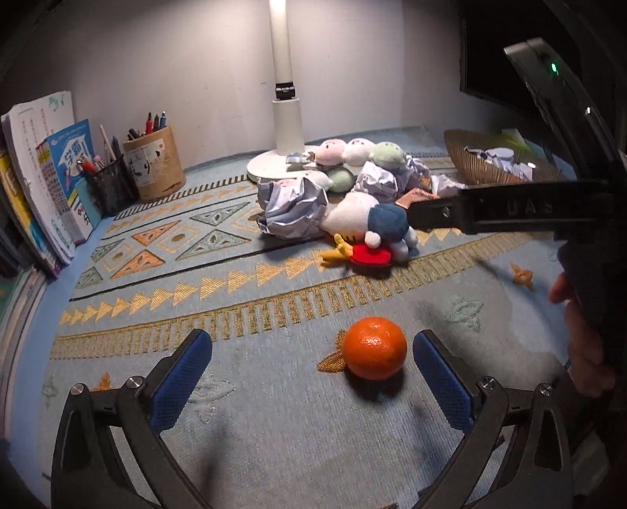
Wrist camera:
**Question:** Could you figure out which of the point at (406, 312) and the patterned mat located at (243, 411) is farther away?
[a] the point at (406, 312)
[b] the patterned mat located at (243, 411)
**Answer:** a

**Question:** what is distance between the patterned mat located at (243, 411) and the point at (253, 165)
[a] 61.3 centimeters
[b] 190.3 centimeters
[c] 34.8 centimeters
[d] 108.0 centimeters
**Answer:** c

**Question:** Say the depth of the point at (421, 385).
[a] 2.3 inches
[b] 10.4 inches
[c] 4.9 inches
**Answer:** c

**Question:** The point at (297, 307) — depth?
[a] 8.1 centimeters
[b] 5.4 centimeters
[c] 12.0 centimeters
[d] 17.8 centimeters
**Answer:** d

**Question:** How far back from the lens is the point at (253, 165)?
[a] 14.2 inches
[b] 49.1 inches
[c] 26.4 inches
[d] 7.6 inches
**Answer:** a

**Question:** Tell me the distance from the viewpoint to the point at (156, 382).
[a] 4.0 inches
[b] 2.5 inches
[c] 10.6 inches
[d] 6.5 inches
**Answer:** b

